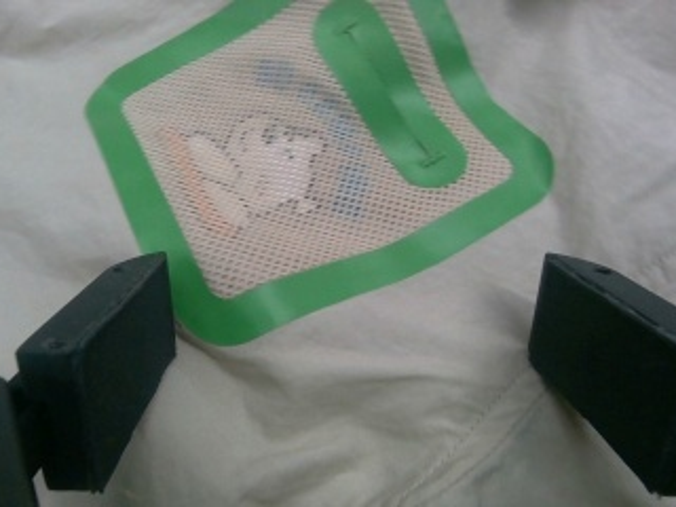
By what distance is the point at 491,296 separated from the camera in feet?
0.390

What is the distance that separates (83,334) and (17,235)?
0.084 meters

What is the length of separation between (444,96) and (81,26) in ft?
0.433

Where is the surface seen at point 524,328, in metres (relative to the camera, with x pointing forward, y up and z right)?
(0.113, -0.018, 0.045)

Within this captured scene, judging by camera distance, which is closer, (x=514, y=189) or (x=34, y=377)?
(x=34, y=377)

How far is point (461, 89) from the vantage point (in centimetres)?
16.2

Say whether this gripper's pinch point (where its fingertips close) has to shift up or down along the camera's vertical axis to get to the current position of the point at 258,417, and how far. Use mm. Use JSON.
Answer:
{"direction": "down", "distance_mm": 30}

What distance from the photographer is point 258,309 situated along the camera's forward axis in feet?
0.368

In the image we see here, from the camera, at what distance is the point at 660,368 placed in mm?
71

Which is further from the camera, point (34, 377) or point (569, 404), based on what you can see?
point (569, 404)

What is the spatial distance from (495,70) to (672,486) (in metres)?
0.136

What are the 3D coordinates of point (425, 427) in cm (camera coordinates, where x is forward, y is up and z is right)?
(9.8, -3.7, 1.8)

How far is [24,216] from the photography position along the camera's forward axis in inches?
5.02

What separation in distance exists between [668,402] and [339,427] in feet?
0.194

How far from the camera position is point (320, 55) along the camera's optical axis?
0.161 metres

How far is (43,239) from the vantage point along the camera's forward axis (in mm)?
125

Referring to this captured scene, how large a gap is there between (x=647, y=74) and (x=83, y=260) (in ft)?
0.628

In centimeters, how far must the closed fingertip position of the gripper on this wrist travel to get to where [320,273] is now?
1.0

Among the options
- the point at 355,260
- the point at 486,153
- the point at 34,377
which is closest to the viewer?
the point at 34,377

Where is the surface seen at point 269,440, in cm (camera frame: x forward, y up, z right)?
(9.7, -4.0, -1.5)

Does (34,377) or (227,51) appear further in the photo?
(227,51)

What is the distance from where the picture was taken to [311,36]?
163 mm

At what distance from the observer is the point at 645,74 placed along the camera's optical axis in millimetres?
162

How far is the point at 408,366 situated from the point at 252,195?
0.217ft

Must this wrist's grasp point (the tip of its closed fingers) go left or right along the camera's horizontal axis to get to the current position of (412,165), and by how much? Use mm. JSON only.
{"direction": "right", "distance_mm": 21}

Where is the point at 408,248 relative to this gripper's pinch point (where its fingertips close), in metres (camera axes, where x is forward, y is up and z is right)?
(0.015, 0.008, 0.017)

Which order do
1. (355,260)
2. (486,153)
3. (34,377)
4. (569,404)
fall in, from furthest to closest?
(486,153)
(355,260)
(569,404)
(34,377)
